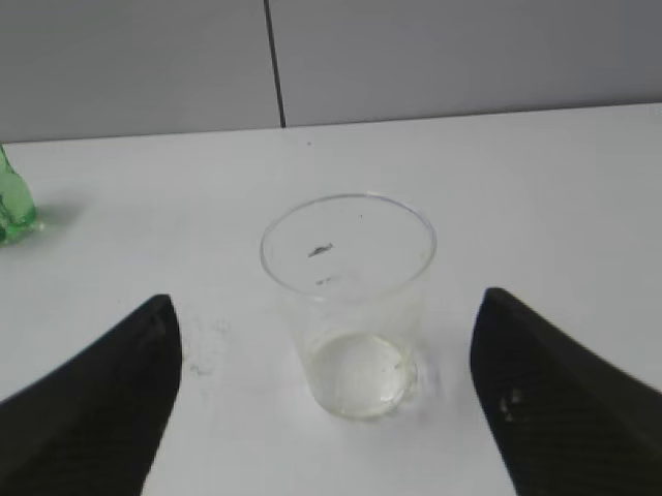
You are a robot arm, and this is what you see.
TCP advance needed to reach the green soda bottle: 0.264 m
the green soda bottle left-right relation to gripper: left
